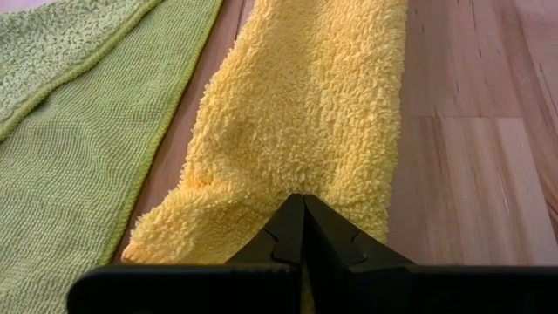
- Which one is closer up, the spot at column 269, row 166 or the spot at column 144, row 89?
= spot at column 269, row 166
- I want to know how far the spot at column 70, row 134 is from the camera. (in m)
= 0.139
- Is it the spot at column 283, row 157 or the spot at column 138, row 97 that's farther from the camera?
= spot at column 138, row 97
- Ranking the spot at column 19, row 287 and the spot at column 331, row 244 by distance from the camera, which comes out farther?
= spot at column 19, row 287
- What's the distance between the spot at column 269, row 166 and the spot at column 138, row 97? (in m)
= 0.085
